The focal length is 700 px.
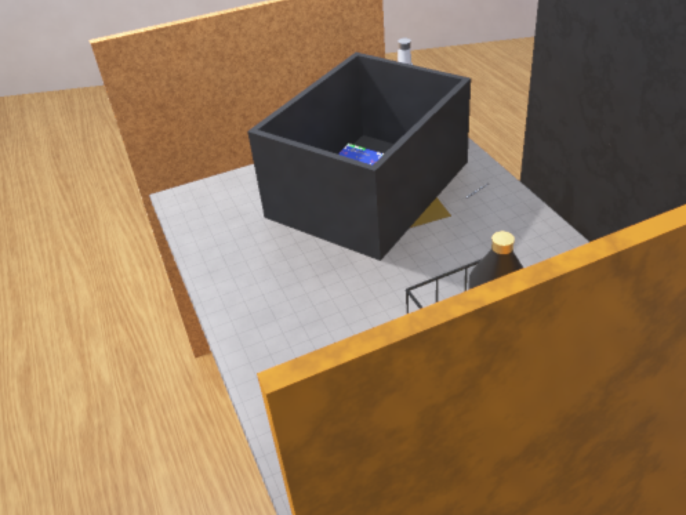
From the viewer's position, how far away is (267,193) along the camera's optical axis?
1.482 m

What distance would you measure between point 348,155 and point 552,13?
0.671 m

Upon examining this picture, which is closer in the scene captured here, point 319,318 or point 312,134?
point 319,318

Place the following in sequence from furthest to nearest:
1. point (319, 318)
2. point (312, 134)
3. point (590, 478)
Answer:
point (312, 134) → point (319, 318) → point (590, 478)

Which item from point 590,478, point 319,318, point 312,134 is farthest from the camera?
point 312,134

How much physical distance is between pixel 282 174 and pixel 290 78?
0.663 metres

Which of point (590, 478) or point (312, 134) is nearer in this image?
point (590, 478)

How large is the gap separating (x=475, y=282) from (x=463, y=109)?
25.21 inches

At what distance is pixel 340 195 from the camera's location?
1.352 meters

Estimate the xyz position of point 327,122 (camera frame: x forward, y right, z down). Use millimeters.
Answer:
(1604, -35, -313)

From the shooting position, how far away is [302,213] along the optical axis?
4.765 feet

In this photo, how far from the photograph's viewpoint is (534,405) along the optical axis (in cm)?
63.6

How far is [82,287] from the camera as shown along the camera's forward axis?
110.63 inches

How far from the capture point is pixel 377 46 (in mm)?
2033

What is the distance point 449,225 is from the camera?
1.469 m

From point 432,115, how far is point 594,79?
541 millimetres

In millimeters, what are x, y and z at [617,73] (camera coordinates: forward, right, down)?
(1590, 643, -430)

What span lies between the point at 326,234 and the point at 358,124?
39.9 cm

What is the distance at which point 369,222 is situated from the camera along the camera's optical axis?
1352 mm

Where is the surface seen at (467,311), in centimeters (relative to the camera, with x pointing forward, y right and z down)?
(51.1, 9.2, 4.0)

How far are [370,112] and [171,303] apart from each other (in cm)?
134.3

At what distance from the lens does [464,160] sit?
161.9cm
